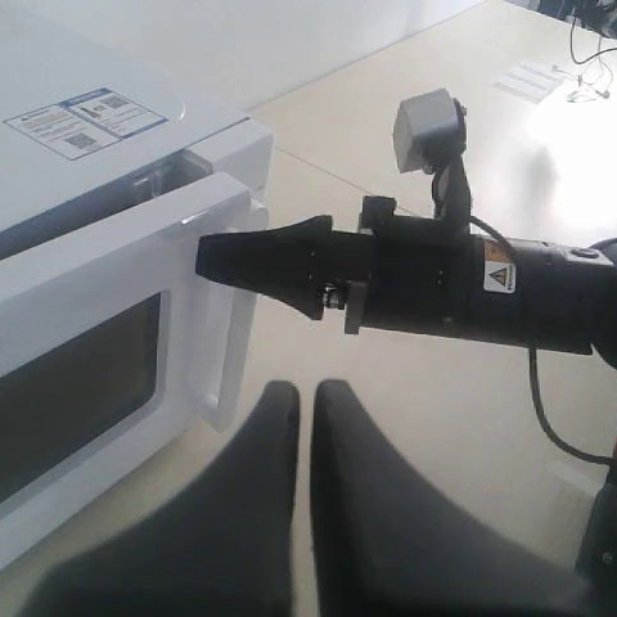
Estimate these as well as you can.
Side of the microwave at (x=70, y=174) with respect to the end effector: left or right?
Answer: left
Please tell me the depth of the microwave at (x=70, y=174) as seen from the camera. Round it. Write numbers in words.
Answer: thirty-eight centimetres
